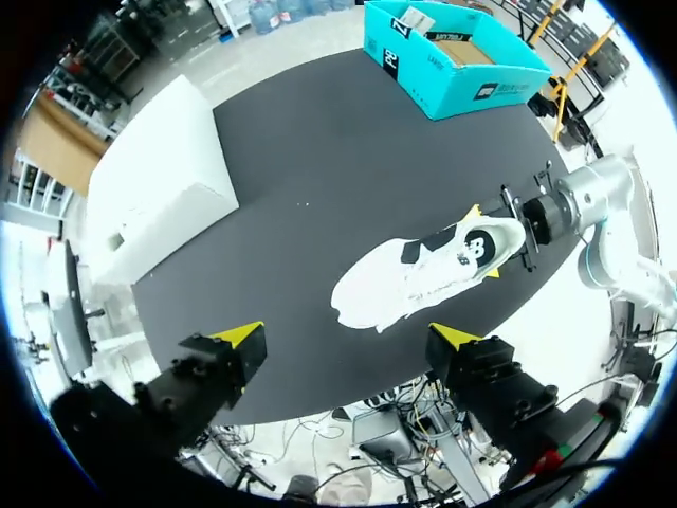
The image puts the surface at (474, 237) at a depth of 303 millimeters.
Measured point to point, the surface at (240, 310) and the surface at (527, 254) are 482 millimeters apart.
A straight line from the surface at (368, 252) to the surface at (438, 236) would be 113 millimeters long.
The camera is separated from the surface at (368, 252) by 349 millimeters.
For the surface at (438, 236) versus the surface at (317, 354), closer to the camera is the surface at (438, 236).
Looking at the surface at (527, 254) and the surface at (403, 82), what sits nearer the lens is the surface at (527, 254).
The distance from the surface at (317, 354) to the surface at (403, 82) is 550 millimeters.
